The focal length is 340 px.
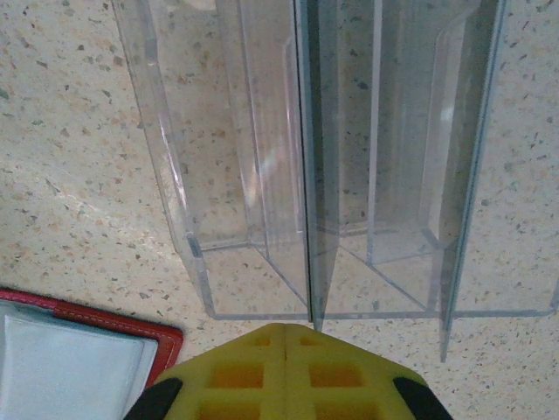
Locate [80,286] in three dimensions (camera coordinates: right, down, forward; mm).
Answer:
(-88, 32, 150)

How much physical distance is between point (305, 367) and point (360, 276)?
0.100 m

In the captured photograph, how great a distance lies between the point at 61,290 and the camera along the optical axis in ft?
0.491

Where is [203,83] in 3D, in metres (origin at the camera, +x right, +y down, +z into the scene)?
(-0.027, -0.045, 0.119)

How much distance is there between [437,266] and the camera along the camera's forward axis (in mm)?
164

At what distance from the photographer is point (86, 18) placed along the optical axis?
10.7cm

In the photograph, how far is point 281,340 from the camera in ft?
0.257

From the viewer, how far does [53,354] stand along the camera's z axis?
0.152 m

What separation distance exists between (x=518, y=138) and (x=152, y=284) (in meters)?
0.168

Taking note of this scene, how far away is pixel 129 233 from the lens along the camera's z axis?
14.1cm

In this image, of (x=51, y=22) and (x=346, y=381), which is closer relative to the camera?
(x=346, y=381)

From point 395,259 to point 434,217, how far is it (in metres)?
0.026

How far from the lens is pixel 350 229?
15.0cm

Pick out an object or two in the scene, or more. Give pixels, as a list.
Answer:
- clear box (253, 175)

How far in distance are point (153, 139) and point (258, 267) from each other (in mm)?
70

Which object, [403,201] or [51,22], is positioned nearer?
[51,22]

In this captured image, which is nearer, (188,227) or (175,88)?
(175,88)

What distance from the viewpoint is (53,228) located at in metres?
0.137
